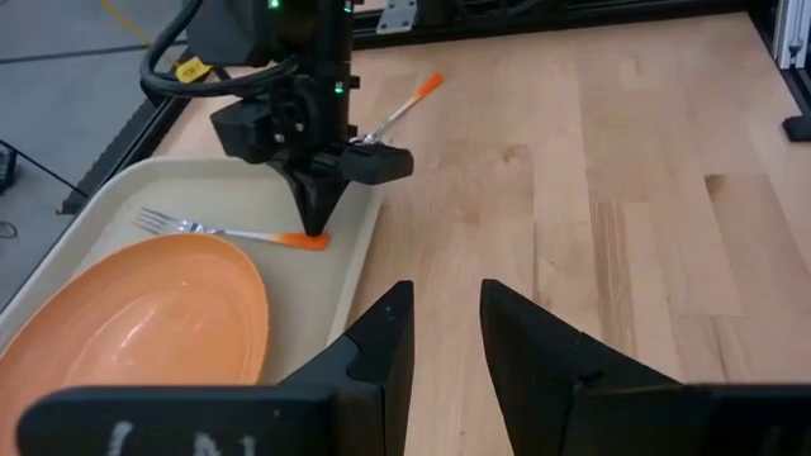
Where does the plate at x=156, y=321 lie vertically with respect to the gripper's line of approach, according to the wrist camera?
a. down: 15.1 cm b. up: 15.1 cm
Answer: a
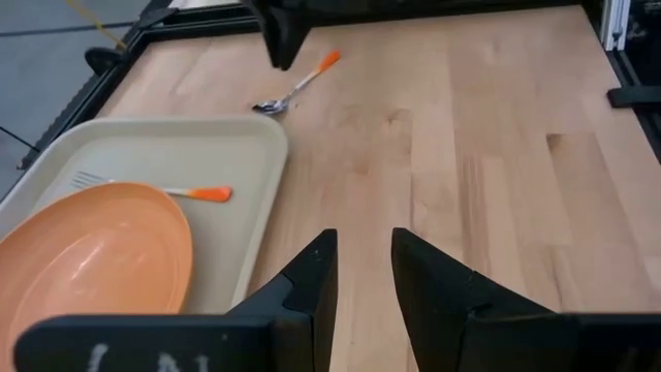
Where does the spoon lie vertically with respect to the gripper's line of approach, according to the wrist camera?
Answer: Up: 0.4 cm
